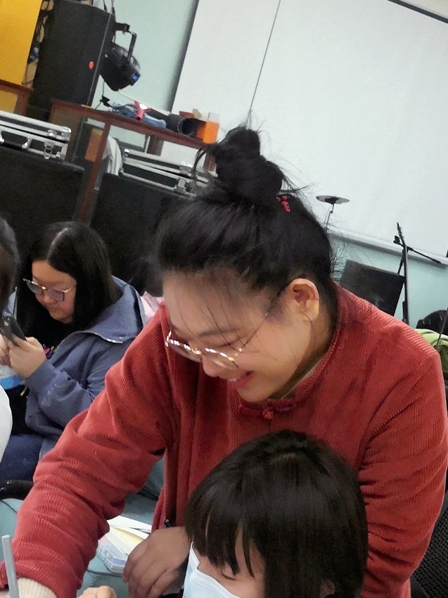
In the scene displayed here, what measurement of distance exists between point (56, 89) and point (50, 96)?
0.16ft

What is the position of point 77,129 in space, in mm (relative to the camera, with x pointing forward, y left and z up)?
(4512, 697, 805)

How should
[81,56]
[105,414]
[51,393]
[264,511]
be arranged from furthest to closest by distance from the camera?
[81,56] > [51,393] > [105,414] > [264,511]

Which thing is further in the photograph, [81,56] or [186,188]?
[81,56]

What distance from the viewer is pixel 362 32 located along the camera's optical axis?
4971 mm

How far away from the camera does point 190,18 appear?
4.86 metres

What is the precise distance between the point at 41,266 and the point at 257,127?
169 cm

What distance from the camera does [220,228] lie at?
115 cm

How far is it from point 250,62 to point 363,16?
651 mm

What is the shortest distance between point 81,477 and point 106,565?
0.55 m

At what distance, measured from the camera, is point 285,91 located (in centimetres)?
496

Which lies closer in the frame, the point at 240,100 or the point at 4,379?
the point at 4,379

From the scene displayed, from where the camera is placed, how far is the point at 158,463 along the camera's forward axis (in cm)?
258

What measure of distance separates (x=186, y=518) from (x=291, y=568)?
17 cm

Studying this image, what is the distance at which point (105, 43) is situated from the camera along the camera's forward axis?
4.84m

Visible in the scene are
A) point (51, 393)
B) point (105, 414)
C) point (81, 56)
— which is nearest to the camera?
point (105, 414)

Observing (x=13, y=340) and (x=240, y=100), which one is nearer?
(x=13, y=340)

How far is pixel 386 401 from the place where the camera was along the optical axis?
1256 mm

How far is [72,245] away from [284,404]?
173 cm

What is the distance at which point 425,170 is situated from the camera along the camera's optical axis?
5118 millimetres

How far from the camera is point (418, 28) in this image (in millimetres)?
5011

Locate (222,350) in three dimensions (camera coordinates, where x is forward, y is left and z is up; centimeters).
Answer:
(117, 0, -6)

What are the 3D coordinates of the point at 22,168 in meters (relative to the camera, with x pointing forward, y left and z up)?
(4.13, 0.88, 0.57)
